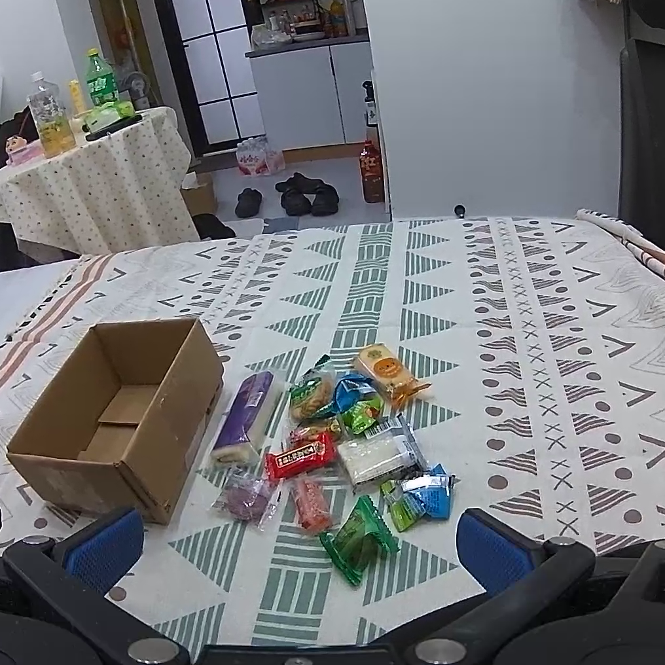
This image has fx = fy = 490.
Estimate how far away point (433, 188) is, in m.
1.680
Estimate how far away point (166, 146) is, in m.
1.149
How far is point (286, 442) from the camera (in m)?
0.477
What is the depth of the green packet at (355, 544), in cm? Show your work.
Physical size ≈ 5.2 cm
Endpoints: (333, 564), (383, 520)
Size in pixels = √((383 − 333)² + (564 − 520)²) = 67 px
Distance from the camera = focal length × physical size ÷ size in pixels = 490 × 5.2 ÷ 67 = 38.0 cm
